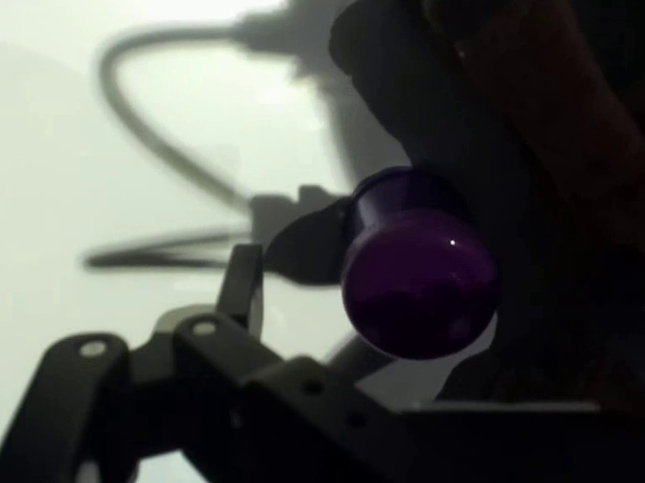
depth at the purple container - 18 cm.
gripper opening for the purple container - 4 cm.
